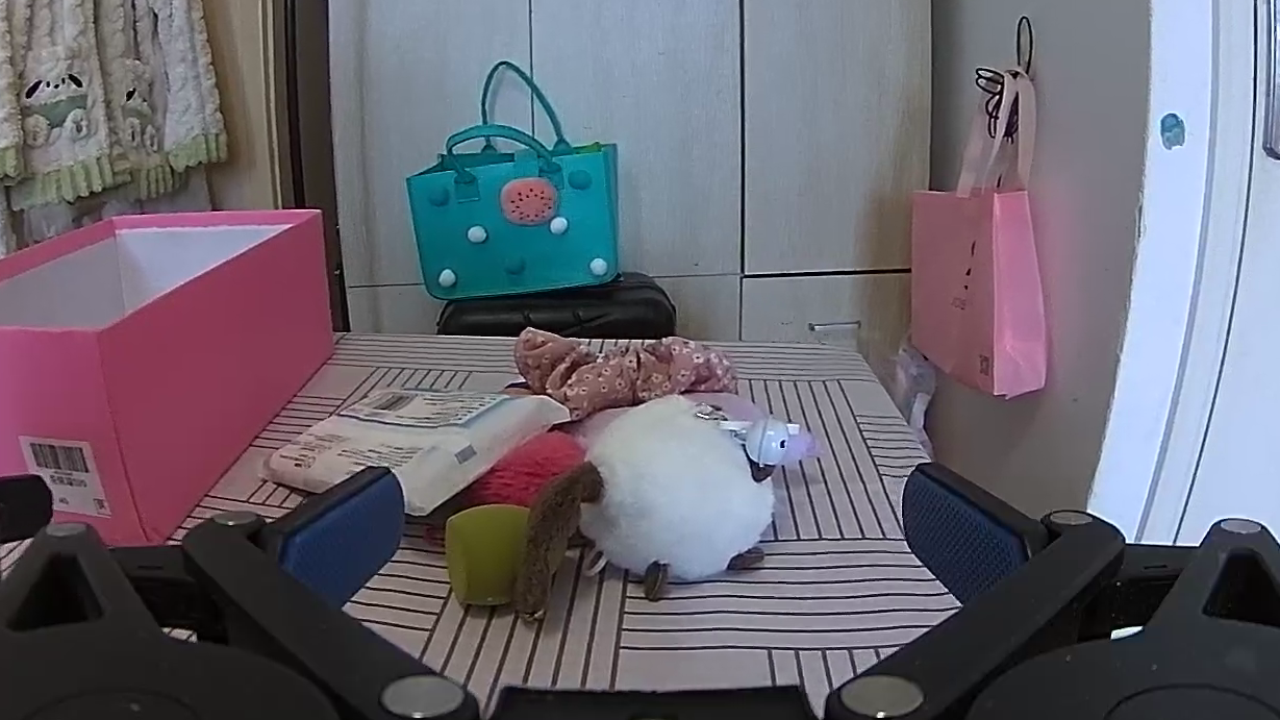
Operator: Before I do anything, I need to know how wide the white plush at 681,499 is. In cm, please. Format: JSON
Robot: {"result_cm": 7.0}
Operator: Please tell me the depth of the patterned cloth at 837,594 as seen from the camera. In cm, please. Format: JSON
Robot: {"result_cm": 29.6}
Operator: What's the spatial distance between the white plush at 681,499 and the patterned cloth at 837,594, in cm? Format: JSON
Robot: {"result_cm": 7.9}
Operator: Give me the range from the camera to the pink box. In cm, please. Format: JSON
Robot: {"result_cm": 27.8}
